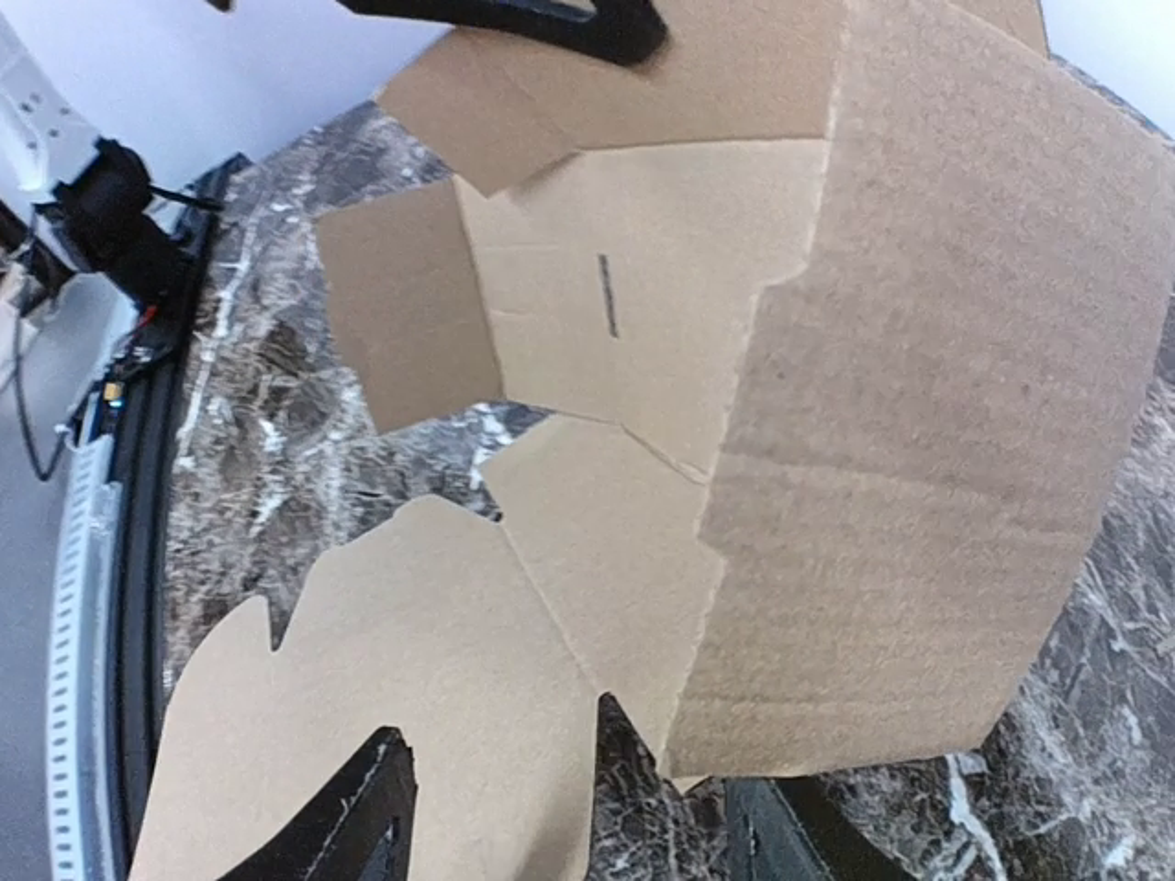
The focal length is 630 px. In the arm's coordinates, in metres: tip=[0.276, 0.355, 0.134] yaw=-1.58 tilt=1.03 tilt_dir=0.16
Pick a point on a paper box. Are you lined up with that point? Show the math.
Paper box: pixel (827, 274)
Where the gripper would land if it went straight down: (670, 776)
Offset right in the image ≈ 0.043 m
Offset up in the image ≈ 0.036 m
Image right, in the arm's axes = (cos(yaw), sin(yaw)) = (cos(-1.58), sin(-1.58)) = (-0.009, -1.000)
Image up, in the arm's axes = (-sin(yaw), cos(yaw)) = (1.000, -0.009)
Move = offset right × image right + offset up × image up = 0.043 × (-0.009, -1.000) + 0.036 × (1.000, -0.009) = (0.036, -0.043) m
Goal = tip + move = (0.276, 0.355) + (0.036, -0.043) = (0.312, 0.312) m
Distance to move = √(0.036² + (-0.043)²) = 0.056 m
Lined up (within 0.02 m)? 0.056 ≥ 0.02, so no
